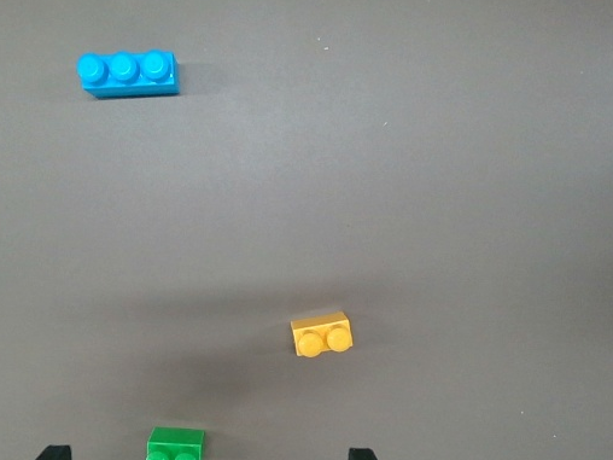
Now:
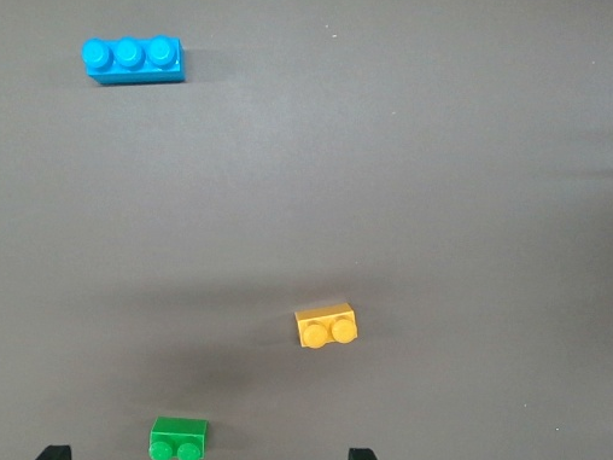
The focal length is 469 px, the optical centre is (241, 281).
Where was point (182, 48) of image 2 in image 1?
[176, 62]
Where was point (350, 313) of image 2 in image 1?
[345, 321]
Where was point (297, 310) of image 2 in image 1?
[293, 319]
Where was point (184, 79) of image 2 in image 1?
[178, 92]
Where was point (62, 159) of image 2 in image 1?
[58, 172]
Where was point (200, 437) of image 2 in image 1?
[197, 447]
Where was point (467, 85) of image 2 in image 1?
[458, 95]
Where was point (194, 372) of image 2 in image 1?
[191, 381]
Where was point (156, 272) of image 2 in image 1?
[152, 282]
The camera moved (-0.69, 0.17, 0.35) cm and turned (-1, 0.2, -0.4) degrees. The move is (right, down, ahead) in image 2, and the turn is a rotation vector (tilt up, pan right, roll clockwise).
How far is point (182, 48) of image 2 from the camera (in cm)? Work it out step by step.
Same point in image 1: (176, 62)
Lens distortion: small
Without the rotation = (176, 62) rotated by (1, -0.2, 0.4) degrees = (175, 51)
Parallax in x = 175 - 182 = -7 px, too small to triangulate
Depth: about 47.4 cm
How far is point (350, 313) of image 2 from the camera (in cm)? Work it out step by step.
Same point in image 1: (345, 321)
Lens distortion: small
Without the rotation = (345, 321) rotated by (1, -0.2, 0.4) degrees = (343, 313)
Parallax in x = 343 - 350 = -7 px, too small to triangulate
Depth: about 51.1 cm
